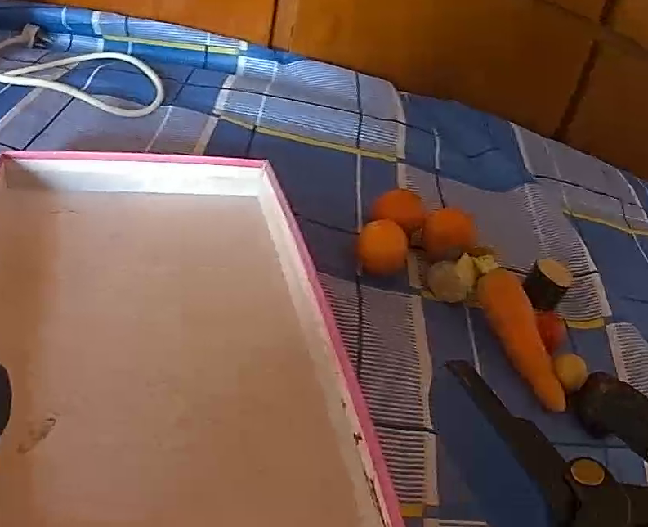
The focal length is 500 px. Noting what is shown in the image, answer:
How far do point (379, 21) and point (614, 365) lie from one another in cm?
42.0

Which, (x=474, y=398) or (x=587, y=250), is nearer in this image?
(x=474, y=398)

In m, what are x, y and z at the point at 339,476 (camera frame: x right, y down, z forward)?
(0.011, 0.100, 0.224)

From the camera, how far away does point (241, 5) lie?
499mm

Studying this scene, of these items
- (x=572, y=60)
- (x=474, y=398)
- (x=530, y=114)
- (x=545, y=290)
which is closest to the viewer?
(x=474, y=398)

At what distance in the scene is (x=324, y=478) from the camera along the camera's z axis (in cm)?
22.1

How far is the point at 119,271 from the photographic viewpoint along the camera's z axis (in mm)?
274

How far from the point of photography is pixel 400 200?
0.359m

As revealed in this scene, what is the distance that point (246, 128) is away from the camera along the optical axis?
1.415 ft

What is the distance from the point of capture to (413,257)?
14.48 inches

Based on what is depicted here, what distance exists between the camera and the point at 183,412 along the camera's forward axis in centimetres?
22.5

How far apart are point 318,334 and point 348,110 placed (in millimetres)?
285

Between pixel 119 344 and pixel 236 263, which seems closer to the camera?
pixel 119 344

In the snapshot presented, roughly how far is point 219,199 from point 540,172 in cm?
36.0

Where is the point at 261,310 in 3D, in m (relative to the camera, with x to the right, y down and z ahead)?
(-0.035, 0.027, 0.285)

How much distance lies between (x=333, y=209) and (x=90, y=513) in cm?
27.3

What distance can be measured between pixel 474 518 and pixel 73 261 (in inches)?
10.36

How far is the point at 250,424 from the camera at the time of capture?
23.2cm

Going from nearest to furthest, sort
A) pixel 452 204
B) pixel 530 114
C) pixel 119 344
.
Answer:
pixel 119 344 → pixel 452 204 → pixel 530 114

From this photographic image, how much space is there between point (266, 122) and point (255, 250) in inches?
6.95

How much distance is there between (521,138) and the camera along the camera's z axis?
0.540 m

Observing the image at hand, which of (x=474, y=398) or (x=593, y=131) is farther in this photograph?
(x=593, y=131)

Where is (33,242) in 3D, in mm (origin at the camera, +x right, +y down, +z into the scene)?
(-173, -10, 266)
